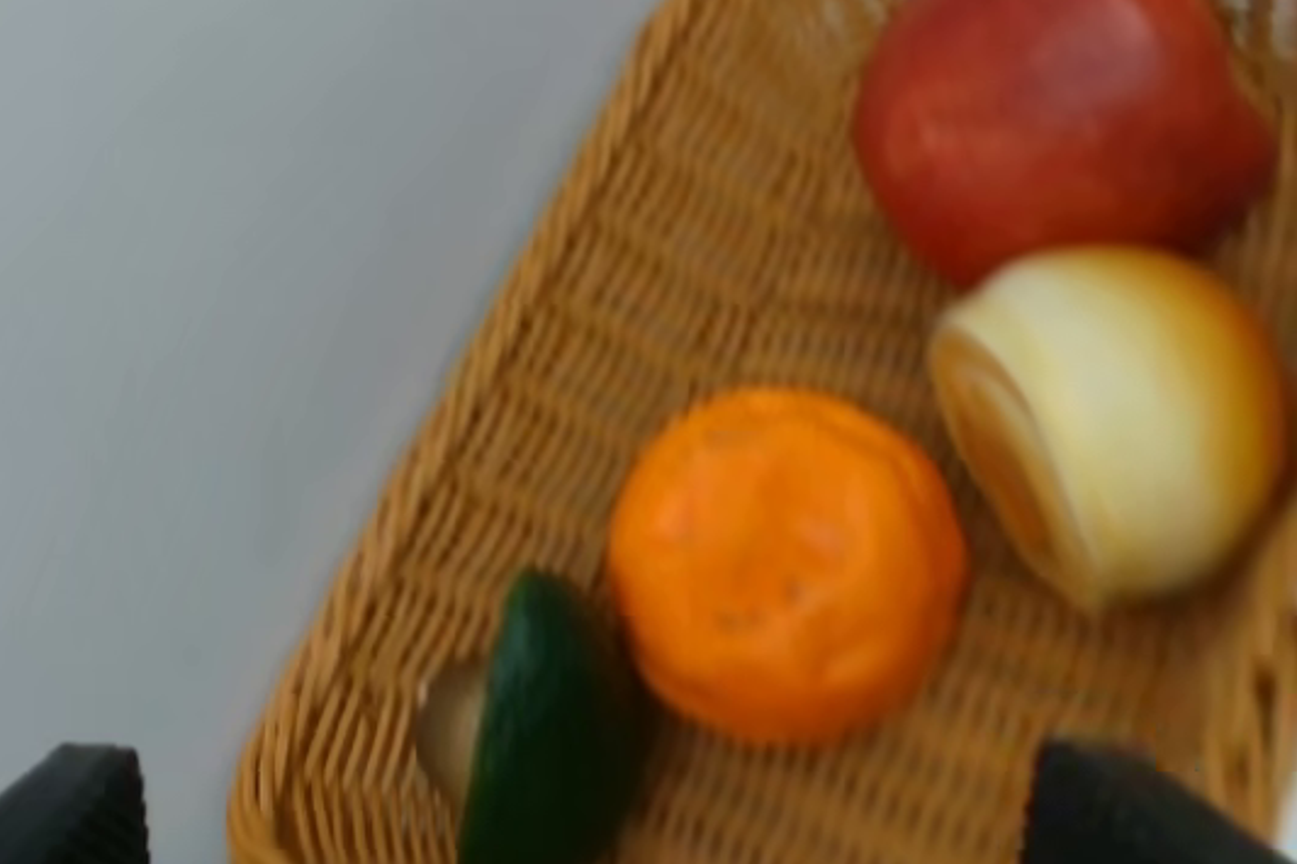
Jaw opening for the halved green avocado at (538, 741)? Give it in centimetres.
roughly 4.8 cm
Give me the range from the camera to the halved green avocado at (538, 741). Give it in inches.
The halved green avocado at (538, 741) sits about 11.0 in away.
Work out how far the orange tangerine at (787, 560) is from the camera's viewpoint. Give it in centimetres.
Roughly 28.4 cm from the viewpoint.
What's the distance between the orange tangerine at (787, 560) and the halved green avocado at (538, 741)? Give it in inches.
They're about 2.3 in apart.
